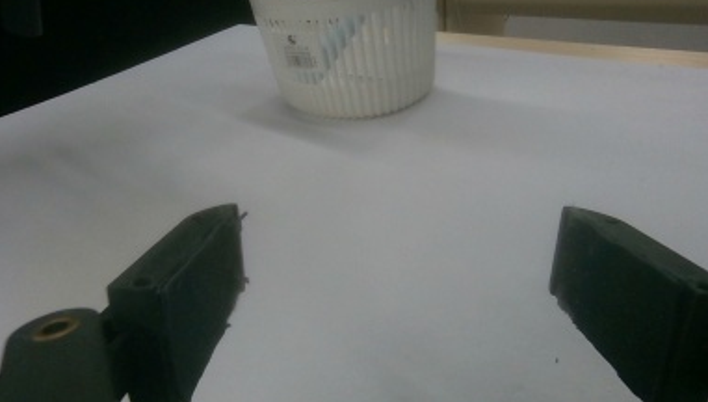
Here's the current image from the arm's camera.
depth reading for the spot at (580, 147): 26.4cm.
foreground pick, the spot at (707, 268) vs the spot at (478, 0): The spot at (707, 268).
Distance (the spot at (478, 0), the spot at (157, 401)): 178.1cm.
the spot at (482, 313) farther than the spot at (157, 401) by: 11.2cm.
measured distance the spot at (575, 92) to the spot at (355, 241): 22.8cm.
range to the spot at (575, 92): 32.1cm.
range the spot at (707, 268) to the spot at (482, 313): 10.4cm.
